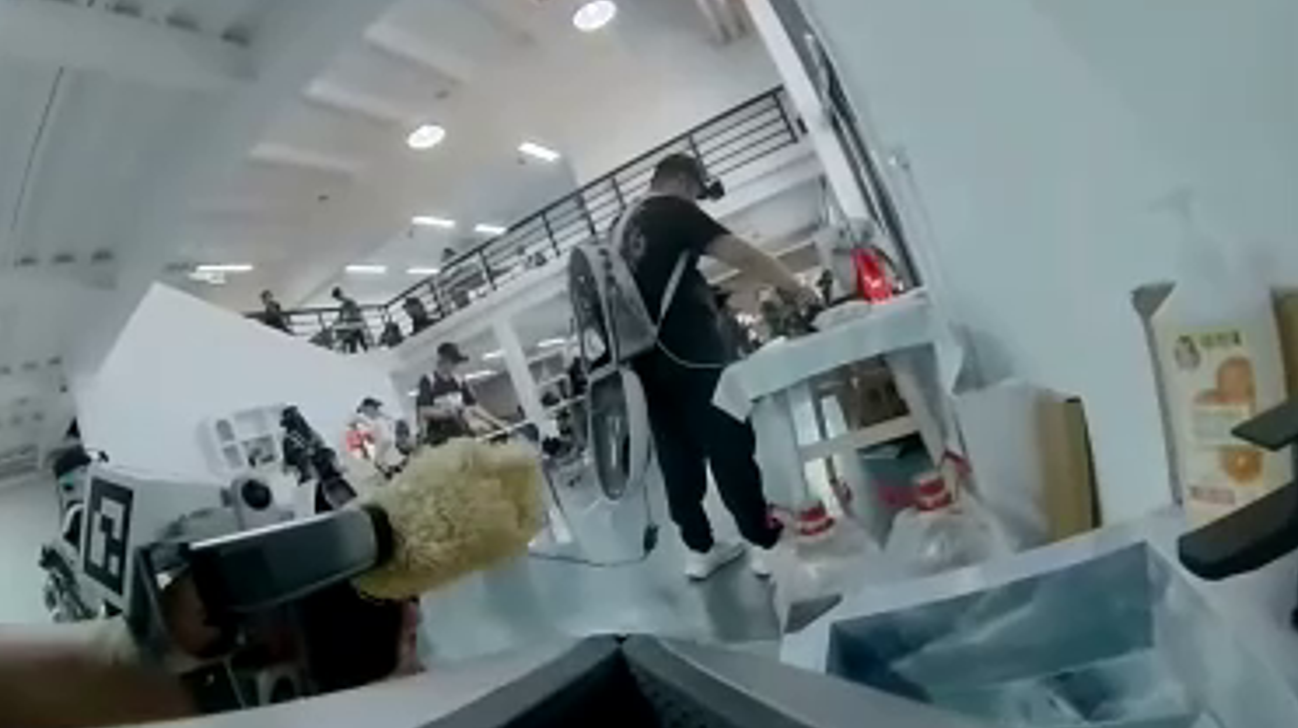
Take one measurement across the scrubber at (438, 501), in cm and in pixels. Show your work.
Physical size ≈ 5.0 cm
Opposite edges: (418, 449), (467, 572)
Apparent size = √((467 − 418)² + (572 − 449)²) = 132 px
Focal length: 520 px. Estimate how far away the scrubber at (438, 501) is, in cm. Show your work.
Distance = focal length × physical size / apparent size = 520 × 5.0 / 132 = 19.7 cm
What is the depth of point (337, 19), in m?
1.560
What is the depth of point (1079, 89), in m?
0.519
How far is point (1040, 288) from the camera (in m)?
0.933
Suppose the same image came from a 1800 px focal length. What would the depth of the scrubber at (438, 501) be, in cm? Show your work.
Distance = focal length × physical size / apparent size = 1800 × 5.0 / 132 = 68.2 cm
